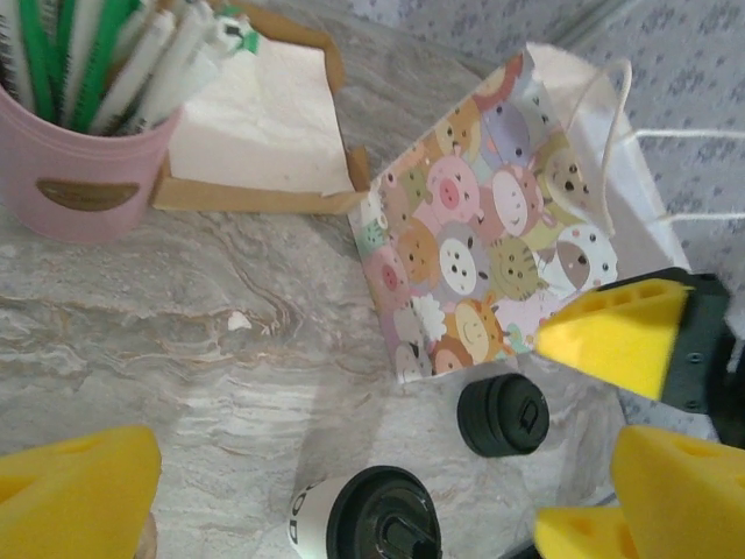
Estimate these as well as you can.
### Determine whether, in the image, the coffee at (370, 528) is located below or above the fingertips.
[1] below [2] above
1

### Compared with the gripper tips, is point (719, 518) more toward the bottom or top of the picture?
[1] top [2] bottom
2

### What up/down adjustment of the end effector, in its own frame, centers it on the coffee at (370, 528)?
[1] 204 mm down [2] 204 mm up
1

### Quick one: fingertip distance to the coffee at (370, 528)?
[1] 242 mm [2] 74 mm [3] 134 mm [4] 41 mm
1

